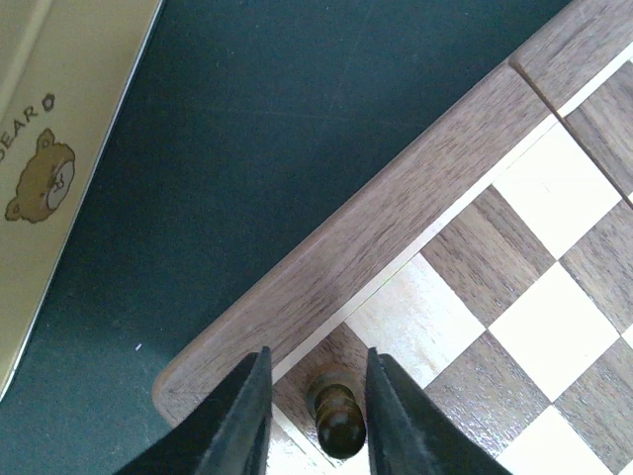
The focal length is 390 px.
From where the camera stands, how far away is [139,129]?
0.130 m

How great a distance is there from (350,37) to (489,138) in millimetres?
61

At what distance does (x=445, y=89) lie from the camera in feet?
0.452

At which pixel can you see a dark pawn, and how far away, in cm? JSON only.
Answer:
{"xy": [338, 421], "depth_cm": 8.5}

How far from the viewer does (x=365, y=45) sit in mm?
136

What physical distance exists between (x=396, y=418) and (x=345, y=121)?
0.101m

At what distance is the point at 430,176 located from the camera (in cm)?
11.2

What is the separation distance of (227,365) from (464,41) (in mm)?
136

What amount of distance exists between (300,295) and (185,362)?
0.037 m

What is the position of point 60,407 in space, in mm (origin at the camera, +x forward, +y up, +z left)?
(127, -55, 85)

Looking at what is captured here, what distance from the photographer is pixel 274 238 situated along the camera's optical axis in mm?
133

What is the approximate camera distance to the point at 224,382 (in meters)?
0.074

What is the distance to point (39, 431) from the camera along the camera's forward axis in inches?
4.97

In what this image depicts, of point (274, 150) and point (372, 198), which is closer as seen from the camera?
point (372, 198)

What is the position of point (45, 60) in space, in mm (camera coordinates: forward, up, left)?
(90, 42, 64)

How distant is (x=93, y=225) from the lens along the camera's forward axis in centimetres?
12.8

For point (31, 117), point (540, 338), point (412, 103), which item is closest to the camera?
point (31, 117)

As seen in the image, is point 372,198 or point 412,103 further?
point 412,103
